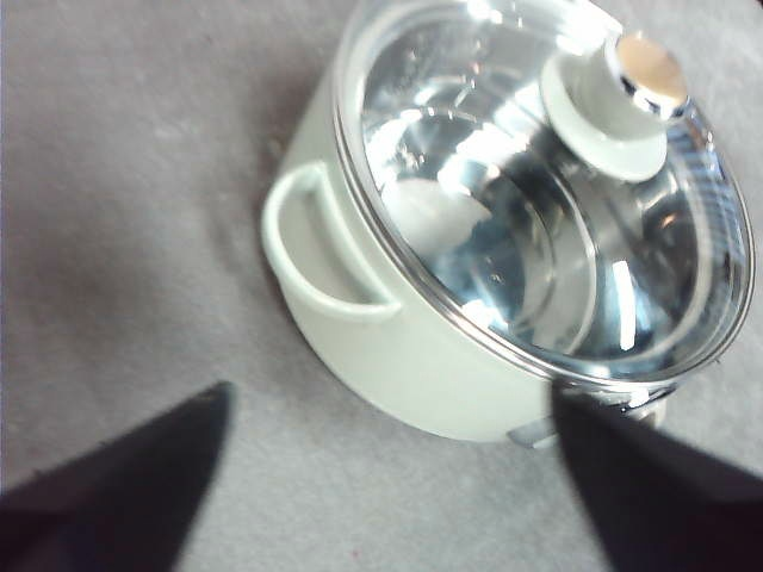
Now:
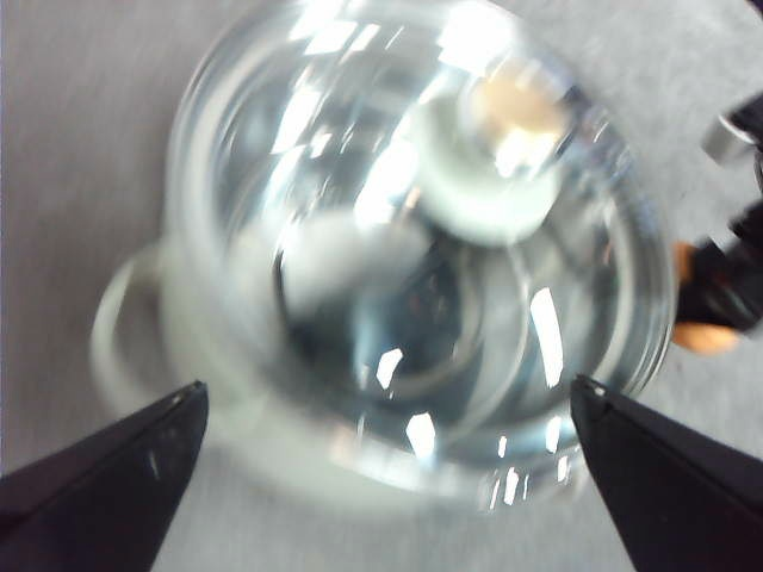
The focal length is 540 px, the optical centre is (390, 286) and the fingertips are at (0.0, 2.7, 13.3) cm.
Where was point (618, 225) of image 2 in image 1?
[695, 205]
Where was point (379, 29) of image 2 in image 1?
[513, 9]
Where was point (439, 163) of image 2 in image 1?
[566, 111]
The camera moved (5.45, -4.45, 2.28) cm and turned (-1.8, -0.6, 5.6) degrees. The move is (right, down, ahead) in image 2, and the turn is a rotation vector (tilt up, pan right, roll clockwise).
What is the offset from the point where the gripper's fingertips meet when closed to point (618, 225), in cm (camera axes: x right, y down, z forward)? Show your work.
Same point in image 1: (695, 205)
Lens distortion: small
Corrected for the turn = (695, 205) rotated by (1.8, 0.6, -5.6) degrees = (694, 157)
Disparity in x = 694 - 618 = 76 px
Pixels from centre = 694 - 390 = 304 px
Depth = (focal length × move right - pixels from centre × move ahead) / disparity = (540 × 5.45 - 304 × 2.28) / 76 = (2943 - 693.12) / 76 = 2249.88 / 76 = 29.6 cm
Right of the camera = (x - centre x) × depth / focal length = (618 - 390) × 29.6 / 540 = 12.5 cm
Down from the camera = (y - centre y) × depth / focal length = (225 - 286) × 29.6 / 540 = -3.3 cm
From the fingertips = (right, down, depth) - fingertips = (12.5, -3.3, 29.6) - (0.0, 2.7, 13.3) = (12.5, -6.0, 16.3) cm
Between the fingers? no
